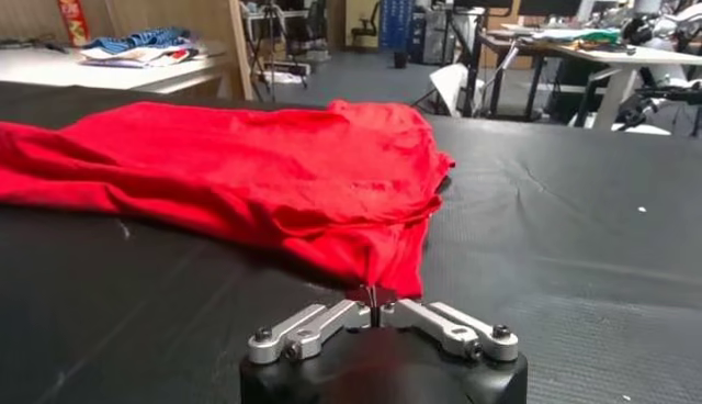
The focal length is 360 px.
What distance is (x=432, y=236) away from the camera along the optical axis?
0.289 m

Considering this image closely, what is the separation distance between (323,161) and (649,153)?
40.6 centimetres

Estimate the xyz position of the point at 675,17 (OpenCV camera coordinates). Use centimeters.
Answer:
(168.1, -99.6, 187.6)

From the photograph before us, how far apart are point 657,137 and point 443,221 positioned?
405mm

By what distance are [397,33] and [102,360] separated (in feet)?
23.716

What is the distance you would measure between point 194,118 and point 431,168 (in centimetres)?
36.8

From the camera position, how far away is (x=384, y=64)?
5647mm

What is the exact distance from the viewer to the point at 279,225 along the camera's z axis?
0.262 m

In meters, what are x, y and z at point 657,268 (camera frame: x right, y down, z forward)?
(0.218, 0.044, 0.257)

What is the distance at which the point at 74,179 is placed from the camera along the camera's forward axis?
0.327 meters

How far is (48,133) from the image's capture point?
0.351 m

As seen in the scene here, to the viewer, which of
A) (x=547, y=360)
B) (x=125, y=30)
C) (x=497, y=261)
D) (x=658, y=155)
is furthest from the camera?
(x=125, y=30)

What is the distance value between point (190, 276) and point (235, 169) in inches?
6.26

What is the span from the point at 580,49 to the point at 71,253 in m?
1.639

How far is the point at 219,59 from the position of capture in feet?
3.788

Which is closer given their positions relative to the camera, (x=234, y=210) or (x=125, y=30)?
(x=234, y=210)

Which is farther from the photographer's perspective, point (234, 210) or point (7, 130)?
point (7, 130)

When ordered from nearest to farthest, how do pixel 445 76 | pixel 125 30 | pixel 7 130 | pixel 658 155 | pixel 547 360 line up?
pixel 547 360, pixel 7 130, pixel 658 155, pixel 125 30, pixel 445 76

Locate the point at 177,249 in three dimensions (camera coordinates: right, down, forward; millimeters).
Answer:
(-133, 31, 270)

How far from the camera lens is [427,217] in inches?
11.67

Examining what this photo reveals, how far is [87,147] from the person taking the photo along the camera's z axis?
349 mm

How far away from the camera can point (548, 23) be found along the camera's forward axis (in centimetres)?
314.9

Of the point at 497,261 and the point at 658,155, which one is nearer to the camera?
the point at 497,261
